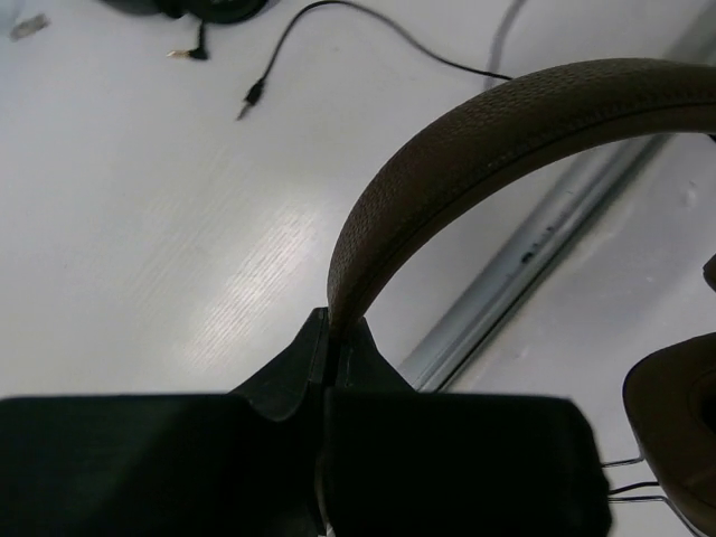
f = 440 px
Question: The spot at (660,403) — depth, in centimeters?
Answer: About 16.8 cm.

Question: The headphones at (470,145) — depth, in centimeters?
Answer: About 9.6 cm.

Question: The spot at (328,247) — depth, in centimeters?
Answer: About 34.8 cm.

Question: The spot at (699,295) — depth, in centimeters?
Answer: About 34.6 cm.

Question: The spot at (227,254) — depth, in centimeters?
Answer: About 34.8 cm.

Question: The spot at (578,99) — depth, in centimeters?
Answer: About 9.0 cm.

